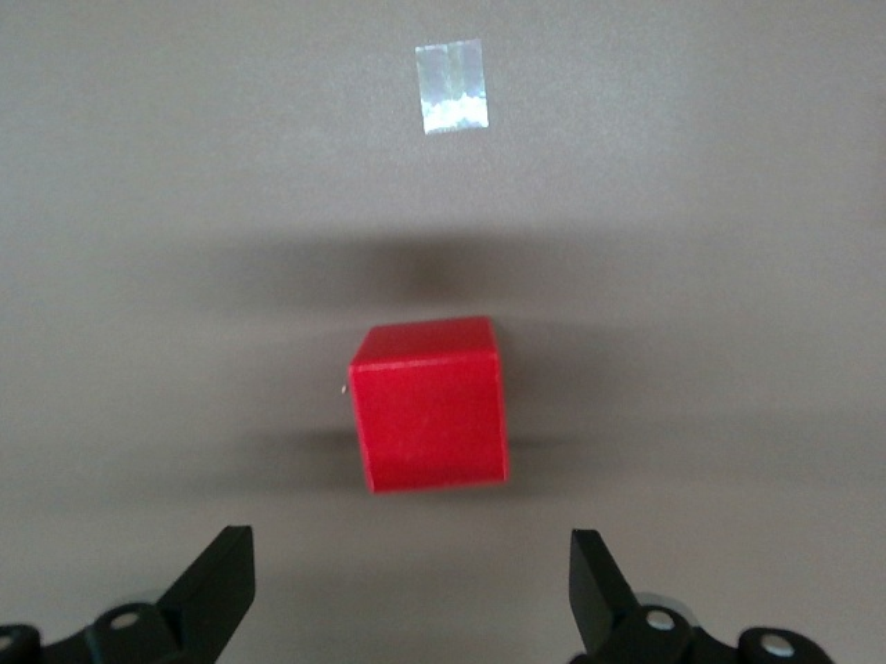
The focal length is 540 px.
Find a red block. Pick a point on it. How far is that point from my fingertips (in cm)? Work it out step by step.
Where the fingertips would meet: pixel (413, 540), depth ≈ 16.4 cm
Red block: pixel (425, 379), depth ≈ 17.6 cm
Forward = object depth − fingertip depth = 17.6 − 16.4 = 1.2 cm
Right of the fingertips ≈ 0.3 cm
Down from the fingertips ≈ -4.9 cm
Distance = √(forward² + right² + down²) = √(1.2² + 0.3² + (-4.9)²) = 5.1 cm
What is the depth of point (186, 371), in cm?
22.9
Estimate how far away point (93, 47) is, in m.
0.194
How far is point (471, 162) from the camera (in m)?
0.204
